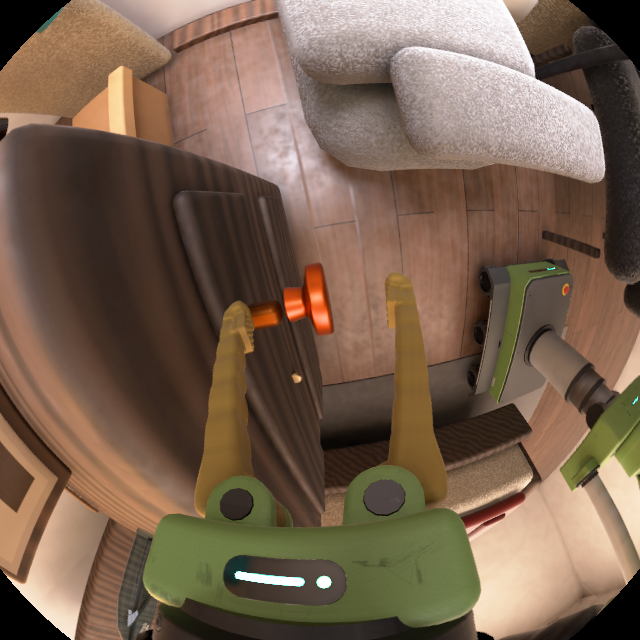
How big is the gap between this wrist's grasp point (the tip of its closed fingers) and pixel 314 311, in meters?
0.01

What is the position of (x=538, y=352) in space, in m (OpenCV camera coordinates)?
(0.814, 0.121, 0.647)

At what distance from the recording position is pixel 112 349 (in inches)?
3.42

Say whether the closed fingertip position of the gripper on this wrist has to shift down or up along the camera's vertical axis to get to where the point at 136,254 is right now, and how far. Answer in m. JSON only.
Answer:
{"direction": "up", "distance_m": 0.025}

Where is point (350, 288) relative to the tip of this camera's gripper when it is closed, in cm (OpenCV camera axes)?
(11.0, -9.8, 68.0)

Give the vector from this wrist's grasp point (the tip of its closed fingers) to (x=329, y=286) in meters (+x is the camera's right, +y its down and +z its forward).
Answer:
(0.035, -0.104, 0.676)

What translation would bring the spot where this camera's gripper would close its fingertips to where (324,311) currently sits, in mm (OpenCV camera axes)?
(6, 7, 12)

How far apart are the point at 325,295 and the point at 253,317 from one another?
0.06m

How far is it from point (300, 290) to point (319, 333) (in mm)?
40

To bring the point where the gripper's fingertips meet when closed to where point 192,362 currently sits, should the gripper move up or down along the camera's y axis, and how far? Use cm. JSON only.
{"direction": "down", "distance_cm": 4.4}

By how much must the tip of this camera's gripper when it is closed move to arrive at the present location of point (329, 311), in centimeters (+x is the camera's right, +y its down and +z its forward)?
(0.9, 0.7, 1.4)

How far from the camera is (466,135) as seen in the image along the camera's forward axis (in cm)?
22.4

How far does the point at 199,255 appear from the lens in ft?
0.54

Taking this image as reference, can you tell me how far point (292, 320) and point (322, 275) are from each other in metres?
0.05

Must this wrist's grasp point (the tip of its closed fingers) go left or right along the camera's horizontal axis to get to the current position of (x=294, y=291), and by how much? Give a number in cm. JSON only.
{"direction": "left", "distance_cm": 1.9}

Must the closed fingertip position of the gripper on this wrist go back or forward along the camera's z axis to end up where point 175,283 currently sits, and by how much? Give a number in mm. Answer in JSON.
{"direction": "back", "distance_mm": 23}

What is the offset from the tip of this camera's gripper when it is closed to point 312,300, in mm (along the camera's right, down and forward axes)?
(-4, -1, 10)

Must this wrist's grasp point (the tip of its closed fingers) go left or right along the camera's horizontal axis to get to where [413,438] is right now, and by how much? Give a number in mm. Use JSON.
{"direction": "right", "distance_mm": 27}

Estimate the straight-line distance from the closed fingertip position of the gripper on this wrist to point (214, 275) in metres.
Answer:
0.09

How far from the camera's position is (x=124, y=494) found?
114 mm
